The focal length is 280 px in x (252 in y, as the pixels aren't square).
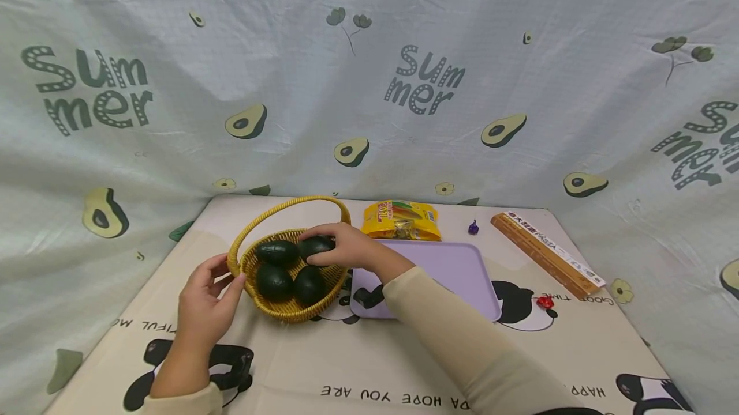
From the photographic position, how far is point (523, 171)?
731 millimetres

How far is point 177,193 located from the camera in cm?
60.4

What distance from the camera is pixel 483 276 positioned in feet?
2.02

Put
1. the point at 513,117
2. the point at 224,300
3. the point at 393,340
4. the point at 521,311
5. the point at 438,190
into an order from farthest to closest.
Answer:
the point at 438,190 > the point at 513,117 > the point at 521,311 > the point at 393,340 > the point at 224,300

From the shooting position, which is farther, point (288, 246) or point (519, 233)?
point (519, 233)

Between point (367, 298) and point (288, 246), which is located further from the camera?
point (288, 246)

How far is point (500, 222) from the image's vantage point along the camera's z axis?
73.3 centimetres

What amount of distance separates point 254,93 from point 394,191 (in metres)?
0.44

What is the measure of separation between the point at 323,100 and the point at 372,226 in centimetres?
33.9

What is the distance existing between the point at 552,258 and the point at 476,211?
0.24 meters

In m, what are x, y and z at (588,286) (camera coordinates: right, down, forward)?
(0.454, 0.183, 0.582)

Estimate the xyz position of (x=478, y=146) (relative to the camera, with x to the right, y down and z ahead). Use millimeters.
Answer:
(266, -173, 696)

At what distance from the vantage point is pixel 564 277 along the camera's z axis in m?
0.61

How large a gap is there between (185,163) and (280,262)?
31.2 cm

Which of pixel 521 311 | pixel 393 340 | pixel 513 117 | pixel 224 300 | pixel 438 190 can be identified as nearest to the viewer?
pixel 224 300

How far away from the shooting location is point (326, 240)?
49.2 centimetres

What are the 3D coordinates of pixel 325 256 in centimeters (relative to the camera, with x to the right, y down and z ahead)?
(-7.5, 8.4, 43.5)

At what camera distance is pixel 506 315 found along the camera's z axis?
558 mm

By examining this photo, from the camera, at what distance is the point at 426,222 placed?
26.46 inches

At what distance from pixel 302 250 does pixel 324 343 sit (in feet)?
0.62

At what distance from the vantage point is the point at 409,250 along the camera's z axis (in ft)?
2.20

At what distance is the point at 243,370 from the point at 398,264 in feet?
0.97

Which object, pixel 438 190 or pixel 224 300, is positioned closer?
pixel 224 300
